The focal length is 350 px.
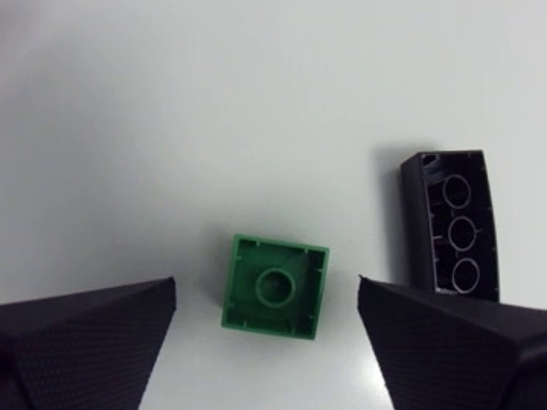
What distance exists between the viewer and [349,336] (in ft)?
0.427

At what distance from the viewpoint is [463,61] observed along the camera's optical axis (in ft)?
0.493

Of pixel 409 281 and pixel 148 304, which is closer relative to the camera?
pixel 148 304

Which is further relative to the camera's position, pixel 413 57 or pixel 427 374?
pixel 413 57

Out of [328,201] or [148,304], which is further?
[328,201]

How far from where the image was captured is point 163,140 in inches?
5.48

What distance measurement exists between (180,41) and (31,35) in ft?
0.325

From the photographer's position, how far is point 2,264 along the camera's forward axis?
0.128 metres

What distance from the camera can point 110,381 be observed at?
0.068m

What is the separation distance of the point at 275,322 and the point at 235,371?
1.30 inches

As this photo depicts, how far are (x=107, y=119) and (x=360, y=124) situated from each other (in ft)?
0.367

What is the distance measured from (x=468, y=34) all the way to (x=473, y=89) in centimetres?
3.7

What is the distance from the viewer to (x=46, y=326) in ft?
0.155

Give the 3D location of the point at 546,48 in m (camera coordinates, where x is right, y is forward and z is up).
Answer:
(0.179, 0.157, 0.101)

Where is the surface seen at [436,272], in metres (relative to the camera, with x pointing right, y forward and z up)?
(0.064, 0.124, -0.027)

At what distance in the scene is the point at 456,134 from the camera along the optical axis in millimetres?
144

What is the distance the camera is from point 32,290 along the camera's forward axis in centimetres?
12.8

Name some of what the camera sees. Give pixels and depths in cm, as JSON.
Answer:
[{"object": "green brick", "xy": [276, 287], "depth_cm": 11.5}, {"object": "black brick", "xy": [454, 226], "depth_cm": 12.1}]
